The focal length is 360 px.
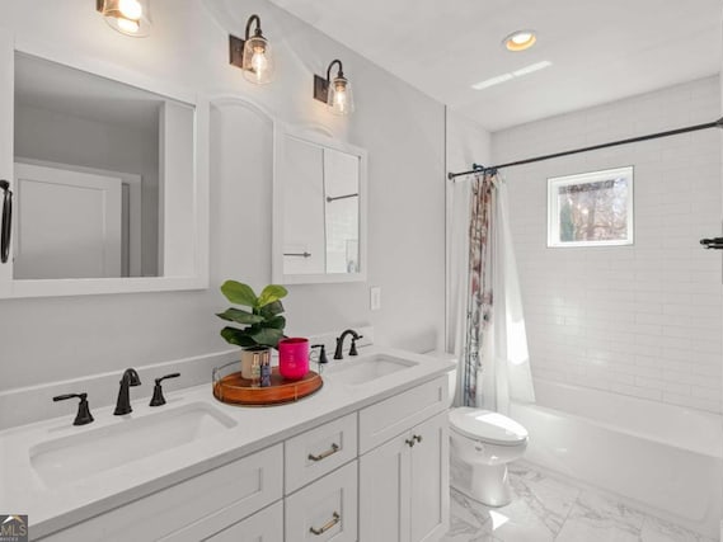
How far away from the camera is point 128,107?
1.21 m

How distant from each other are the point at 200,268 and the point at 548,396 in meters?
2.82

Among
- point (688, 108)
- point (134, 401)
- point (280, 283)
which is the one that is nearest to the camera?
point (134, 401)

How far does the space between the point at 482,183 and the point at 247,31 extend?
5.61 feet

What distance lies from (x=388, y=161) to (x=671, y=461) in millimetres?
2197

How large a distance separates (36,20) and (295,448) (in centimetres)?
144

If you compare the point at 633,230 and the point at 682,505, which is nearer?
the point at 682,505

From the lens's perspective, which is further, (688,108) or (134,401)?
(688,108)

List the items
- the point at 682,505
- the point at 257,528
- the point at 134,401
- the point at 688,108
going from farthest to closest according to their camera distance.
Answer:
the point at 688,108 → the point at 682,505 → the point at 134,401 → the point at 257,528

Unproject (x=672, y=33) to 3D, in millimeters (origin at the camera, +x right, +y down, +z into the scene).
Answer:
(1565, -1197, 1873)

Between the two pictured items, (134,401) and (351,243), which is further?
(351,243)

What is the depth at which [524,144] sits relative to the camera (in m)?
3.09

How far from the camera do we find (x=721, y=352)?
91.7 inches

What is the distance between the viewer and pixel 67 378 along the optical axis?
108 cm

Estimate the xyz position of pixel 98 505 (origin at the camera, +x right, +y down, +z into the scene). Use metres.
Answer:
(-0.51, 0.45, 0.69)

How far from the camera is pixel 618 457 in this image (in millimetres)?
2084

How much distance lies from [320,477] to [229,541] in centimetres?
30

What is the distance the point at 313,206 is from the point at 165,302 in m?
0.80

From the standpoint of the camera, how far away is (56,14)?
106 centimetres

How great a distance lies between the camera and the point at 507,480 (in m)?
2.13

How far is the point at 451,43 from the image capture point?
193 cm

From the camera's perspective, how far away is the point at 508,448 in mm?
1943

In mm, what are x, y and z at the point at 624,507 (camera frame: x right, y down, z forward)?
(1462, 1314, 2067)
